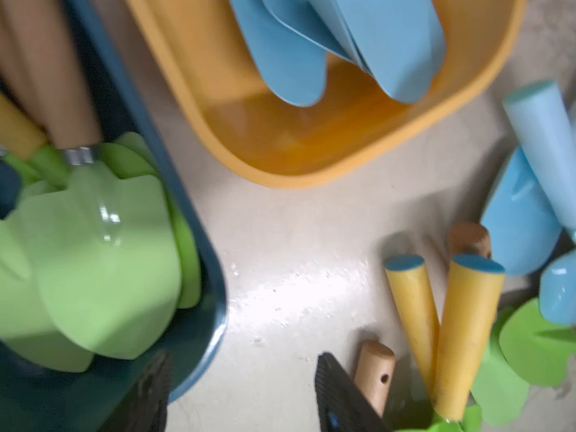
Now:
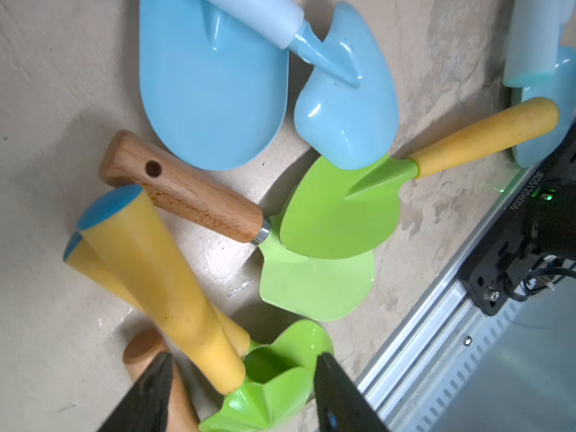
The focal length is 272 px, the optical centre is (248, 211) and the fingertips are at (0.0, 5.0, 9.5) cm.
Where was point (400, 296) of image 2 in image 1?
out of view
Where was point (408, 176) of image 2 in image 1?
out of view
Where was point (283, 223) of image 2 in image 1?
[499, 326]
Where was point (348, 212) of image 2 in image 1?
[533, 347]
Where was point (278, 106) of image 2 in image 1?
[541, 255]
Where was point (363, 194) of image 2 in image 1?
[546, 342]
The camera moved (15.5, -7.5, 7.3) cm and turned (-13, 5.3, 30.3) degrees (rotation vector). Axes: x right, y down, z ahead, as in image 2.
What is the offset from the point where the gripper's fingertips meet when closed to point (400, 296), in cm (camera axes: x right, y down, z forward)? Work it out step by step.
Same point in image 1: out of view, so can't triangulate
Depth ≈ 22.8 cm
Right of the camera ≈ 12.8 cm
Down from the camera ≈ 6.7 cm
Offset = (right, down, depth) - fingertips = (12.8, 6.7, 22.8) - (0.0, 5.0, 9.5) = (12.8, 1.7, 13.3) cm
Is that point where the fingertips would close? no
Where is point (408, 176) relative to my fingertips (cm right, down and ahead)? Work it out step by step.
Same point in image 1: out of view, so can't triangulate
Depth ≈ 18.3 cm
Right of the camera ≈ 10.8 cm
Down from the camera ≈ -2.2 cm
Offset = (right, down, depth) - fingertips = (10.8, -2.2, 18.3) - (0.0, 5.0, 9.5) = (10.8, -7.2, 8.8) cm
Is that point where the fingertips would close? no
